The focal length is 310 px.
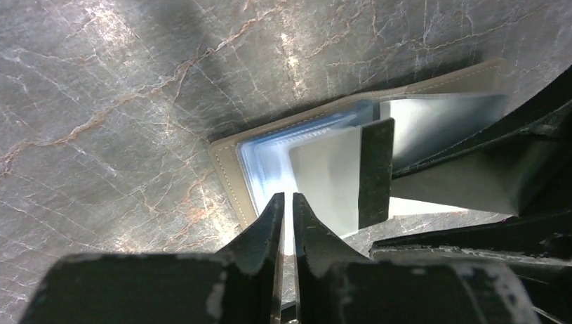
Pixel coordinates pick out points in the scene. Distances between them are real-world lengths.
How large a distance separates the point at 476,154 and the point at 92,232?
19.7 cm

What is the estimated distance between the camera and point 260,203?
0.173 meters

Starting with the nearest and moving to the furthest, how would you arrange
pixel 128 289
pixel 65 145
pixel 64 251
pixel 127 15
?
pixel 128 289
pixel 127 15
pixel 65 145
pixel 64 251

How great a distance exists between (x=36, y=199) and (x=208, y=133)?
84 millimetres

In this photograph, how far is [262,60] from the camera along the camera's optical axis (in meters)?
0.130

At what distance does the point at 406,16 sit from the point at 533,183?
10.0 centimetres

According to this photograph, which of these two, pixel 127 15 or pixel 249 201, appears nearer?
pixel 127 15

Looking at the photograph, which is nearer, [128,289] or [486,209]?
[128,289]

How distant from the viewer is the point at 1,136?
0.120m

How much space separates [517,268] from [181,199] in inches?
6.27

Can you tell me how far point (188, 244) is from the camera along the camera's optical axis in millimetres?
185

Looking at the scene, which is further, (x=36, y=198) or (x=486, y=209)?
(x=486, y=209)

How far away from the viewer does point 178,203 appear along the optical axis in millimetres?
164

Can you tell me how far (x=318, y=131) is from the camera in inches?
5.86

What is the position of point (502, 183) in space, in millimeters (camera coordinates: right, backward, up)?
(109, -149, -11)

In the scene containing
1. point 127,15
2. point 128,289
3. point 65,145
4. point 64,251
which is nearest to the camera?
point 128,289

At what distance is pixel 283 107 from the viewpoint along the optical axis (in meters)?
0.146

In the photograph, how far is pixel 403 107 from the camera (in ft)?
0.496

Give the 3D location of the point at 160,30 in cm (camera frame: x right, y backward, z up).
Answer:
(-4.6, -11.3, 4.9)

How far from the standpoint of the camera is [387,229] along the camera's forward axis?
233 mm

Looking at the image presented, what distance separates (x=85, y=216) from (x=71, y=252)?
0.093 feet

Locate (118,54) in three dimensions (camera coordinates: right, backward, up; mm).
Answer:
(-62, -114, 40)
